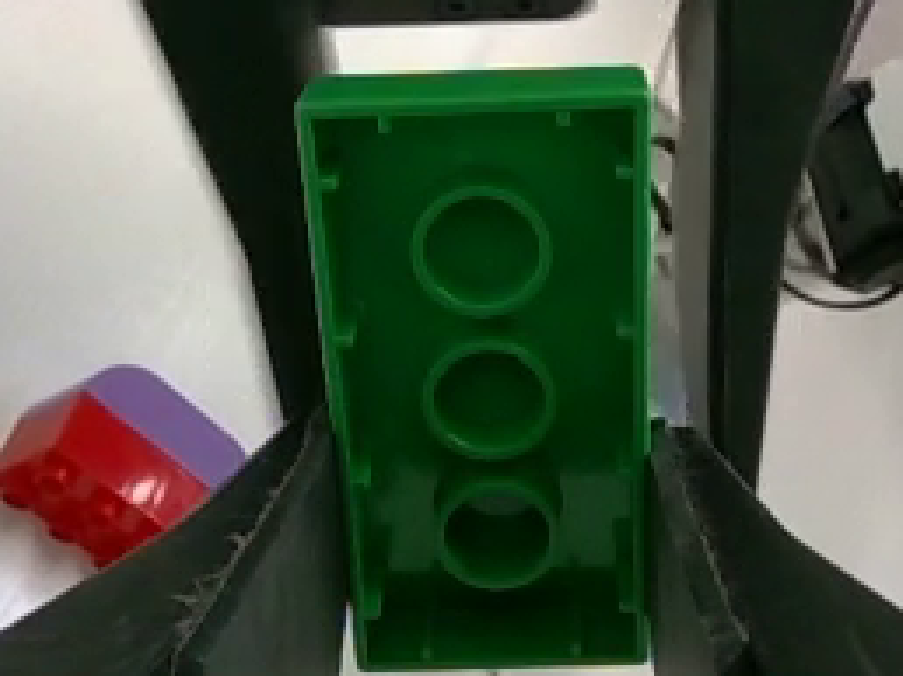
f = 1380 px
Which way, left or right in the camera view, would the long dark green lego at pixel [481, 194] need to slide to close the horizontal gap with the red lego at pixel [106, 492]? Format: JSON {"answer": "left"}
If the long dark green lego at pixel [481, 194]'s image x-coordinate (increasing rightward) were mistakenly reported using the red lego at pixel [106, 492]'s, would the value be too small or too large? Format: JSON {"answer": "too small"}
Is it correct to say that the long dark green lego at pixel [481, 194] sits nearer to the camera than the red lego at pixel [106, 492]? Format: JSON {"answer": "yes"}
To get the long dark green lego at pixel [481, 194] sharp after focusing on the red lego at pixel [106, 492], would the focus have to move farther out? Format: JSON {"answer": "no"}
